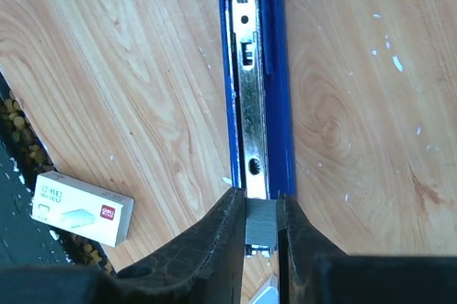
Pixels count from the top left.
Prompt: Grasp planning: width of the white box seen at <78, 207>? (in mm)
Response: About 31 millimeters, judging by the image.

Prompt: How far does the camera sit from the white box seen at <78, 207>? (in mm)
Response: I'd estimate 231 millimeters.

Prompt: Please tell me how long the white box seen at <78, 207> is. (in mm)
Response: 57 millimeters.

